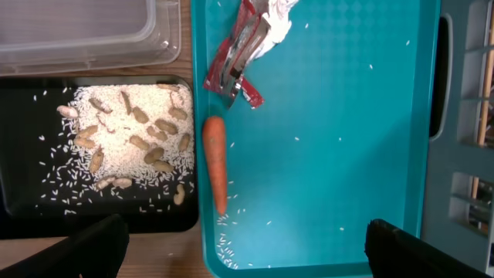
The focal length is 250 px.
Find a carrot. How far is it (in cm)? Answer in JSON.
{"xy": [213, 131], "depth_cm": 29.7}
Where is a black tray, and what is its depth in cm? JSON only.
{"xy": [29, 116], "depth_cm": 30.8}
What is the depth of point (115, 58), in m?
0.283
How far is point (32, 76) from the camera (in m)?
0.297
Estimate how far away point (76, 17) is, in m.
0.292
